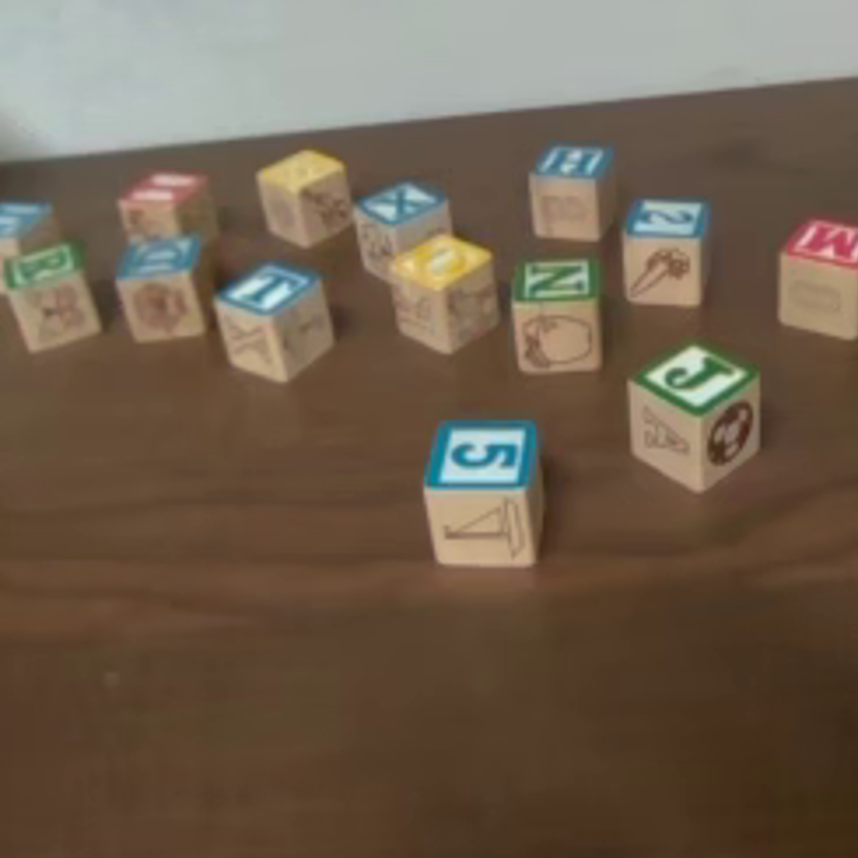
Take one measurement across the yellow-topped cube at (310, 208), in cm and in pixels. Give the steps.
Real span ~ 4.0 cm
Edge pixels: (292, 155), (320, 238)
Span in pixels = sqrt((320 - 292)**2 + (238 - 155)**2) = 88 px
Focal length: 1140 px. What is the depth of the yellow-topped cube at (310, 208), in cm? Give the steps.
Depth = focal length * real span / span in pixels = 1140 * 4.0 / 88 = 51.8 cm
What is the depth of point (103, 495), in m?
0.380
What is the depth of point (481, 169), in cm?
56.2
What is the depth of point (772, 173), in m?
0.524
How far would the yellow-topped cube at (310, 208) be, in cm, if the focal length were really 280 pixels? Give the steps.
Depth = focal length * real span / span in pixels = 280 * 4.0 / 88 = 12.7 cm
